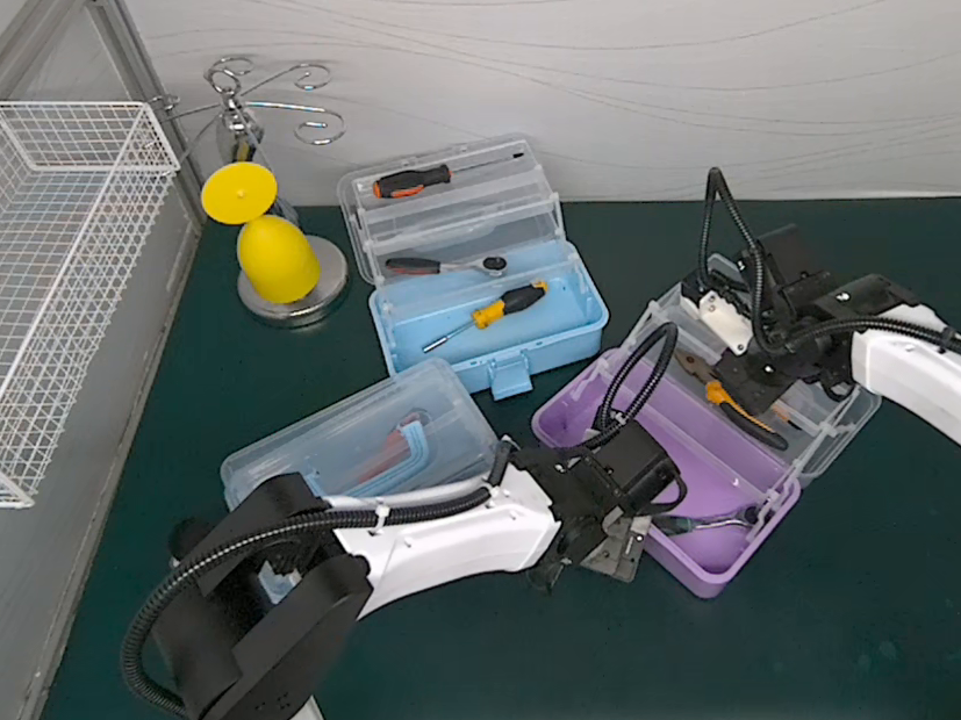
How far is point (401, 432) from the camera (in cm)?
86.1
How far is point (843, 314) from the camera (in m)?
0.652
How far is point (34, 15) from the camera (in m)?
0.866
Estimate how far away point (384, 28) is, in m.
1.041
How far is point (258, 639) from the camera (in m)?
0.449
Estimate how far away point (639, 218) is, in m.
1.084
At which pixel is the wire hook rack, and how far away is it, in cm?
(242, 107), 92.0 cm
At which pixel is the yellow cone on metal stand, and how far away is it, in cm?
(285, 273), 96.8 cm
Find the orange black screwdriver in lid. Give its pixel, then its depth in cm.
(394, 186), 105.9 cm
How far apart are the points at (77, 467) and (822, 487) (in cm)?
81.8
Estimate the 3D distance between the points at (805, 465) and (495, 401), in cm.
36.8
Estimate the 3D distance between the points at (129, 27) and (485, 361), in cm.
58.3
